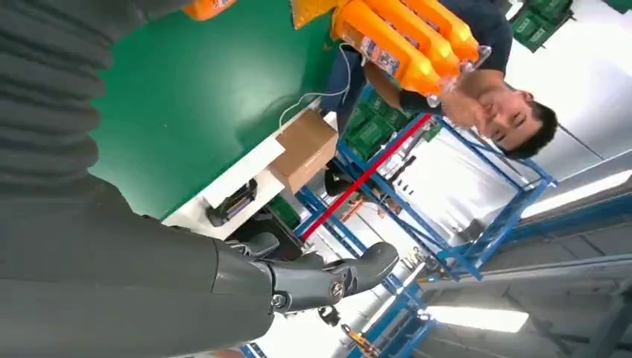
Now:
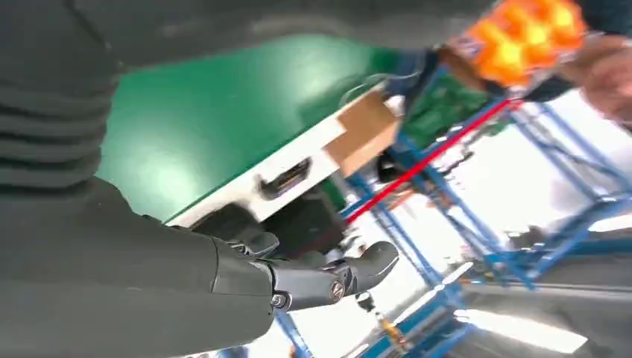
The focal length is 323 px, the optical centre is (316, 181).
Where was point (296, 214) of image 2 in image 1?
[250, 237]
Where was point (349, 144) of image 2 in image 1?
[293, 161]
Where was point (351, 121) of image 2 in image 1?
[291, 139]
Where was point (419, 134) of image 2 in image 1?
[362, 145]
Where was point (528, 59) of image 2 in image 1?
[438, 71]
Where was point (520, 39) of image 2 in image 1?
[431, 54]
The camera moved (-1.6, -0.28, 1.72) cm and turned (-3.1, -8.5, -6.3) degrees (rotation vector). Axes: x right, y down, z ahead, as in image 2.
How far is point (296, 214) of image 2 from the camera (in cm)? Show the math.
In image 1: (250, 237)
Lens distortion: small
Corrected for the turn = (250, 237) rotated by (3.1, 8.5, 6.3) degrees = (294, 213)
Shift in x = 294 − 296 = -2 px, too small to triangulate
Depth by eye ≈ 222.0 cm
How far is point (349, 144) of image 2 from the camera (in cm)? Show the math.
In image 1: (293, 161)
Lens distortion: small
Corrected for the turn = (293, 161) rotated by (3.1, 8.5, 6.3) degrees = (344, 144)
Shift in x = 344 − 349 = -5 px, too small to triangulate
Depth by eye ≈ 95.2 cm
